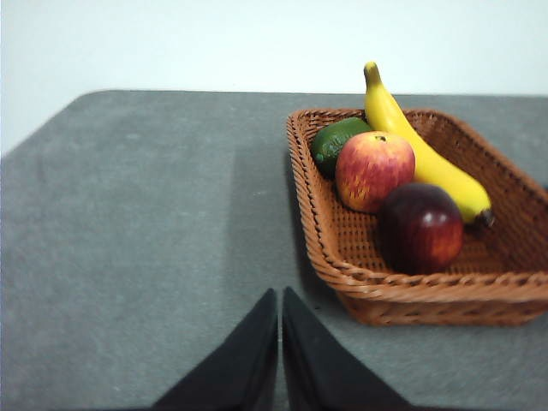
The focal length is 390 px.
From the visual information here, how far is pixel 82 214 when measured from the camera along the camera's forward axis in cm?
35.6

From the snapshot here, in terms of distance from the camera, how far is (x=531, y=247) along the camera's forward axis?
29.1 cm

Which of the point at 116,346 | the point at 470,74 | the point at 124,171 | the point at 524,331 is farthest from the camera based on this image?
the point at 470,74

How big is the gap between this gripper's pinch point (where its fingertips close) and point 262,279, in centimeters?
17.5

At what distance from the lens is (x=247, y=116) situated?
0.598m

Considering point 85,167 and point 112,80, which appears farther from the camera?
point 112,80

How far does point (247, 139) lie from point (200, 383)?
46.3cm

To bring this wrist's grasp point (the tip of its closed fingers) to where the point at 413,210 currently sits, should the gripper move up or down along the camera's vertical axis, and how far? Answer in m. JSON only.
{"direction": "up", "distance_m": 0.027}

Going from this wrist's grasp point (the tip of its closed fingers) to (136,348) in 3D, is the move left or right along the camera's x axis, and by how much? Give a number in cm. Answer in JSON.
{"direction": "left", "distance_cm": 9.0}

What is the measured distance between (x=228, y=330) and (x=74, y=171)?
0.918 ft

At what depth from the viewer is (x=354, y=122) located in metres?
0.415

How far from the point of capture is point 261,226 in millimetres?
353

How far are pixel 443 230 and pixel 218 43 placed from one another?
53.3 centimetres

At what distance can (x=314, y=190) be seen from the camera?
0.958 ft

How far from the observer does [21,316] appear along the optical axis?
0.256 m

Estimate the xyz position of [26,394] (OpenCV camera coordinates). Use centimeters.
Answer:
(-13.9, 10.3, 21.1)

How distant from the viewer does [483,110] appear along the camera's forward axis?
2.193 feet

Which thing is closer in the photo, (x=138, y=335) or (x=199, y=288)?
(x=138, y=335)

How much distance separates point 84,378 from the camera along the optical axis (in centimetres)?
22.2

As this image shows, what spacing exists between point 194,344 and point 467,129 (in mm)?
346

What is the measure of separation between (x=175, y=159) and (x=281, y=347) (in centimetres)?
29.8

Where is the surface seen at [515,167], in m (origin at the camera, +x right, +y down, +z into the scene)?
(0.204, -0.034, 0.340)

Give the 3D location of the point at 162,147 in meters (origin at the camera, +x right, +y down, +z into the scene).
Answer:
(-0.147, -0.073, 0.485)

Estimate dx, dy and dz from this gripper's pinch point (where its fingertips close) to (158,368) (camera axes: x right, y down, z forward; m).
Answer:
(-0.072, 0.066, 0.106)

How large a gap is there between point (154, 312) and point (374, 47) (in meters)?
0.599

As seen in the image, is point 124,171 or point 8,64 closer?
point 124,171

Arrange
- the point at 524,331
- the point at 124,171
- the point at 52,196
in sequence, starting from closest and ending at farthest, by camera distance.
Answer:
the point at 524,331 < the point at 52,196 < the point at 124,171
